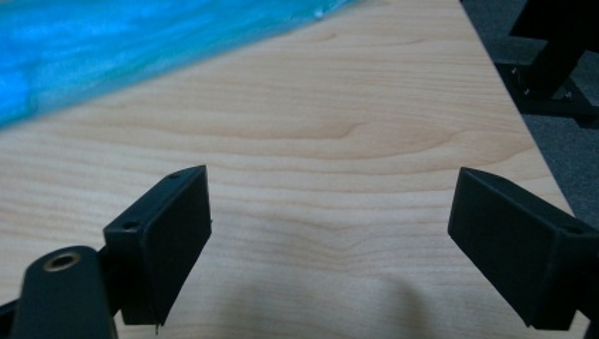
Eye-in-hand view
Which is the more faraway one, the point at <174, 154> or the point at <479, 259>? the point at <174, 154>
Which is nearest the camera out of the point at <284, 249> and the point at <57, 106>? the point at <284, 249>
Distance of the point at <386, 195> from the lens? 136 mm
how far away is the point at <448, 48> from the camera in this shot 213 mm
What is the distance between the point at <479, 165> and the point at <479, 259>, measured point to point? 78 mm
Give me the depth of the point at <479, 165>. 146 mm
